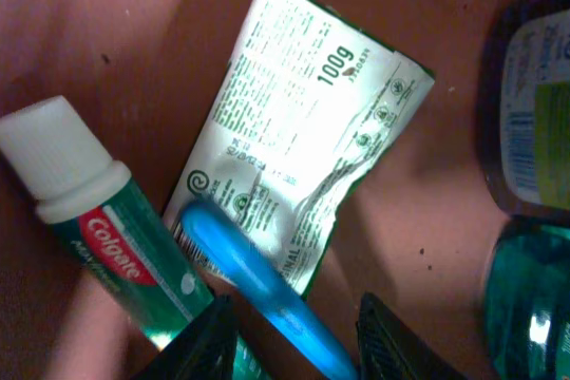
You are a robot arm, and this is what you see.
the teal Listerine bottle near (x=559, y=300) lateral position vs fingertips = 9.0 centimeters right
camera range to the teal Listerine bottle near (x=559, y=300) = 11.6 centimeters
